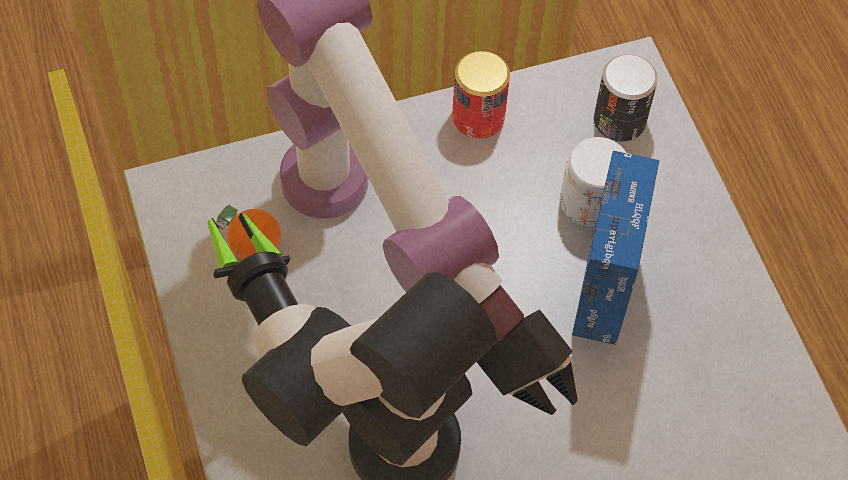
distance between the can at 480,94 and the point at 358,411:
1.7 ft
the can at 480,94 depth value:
6.6 ft
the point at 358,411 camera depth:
5.6 ft
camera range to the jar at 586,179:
6.4 ft
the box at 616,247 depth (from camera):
5.8 ft
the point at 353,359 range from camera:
5.2 ft
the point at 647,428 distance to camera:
6.2 ft
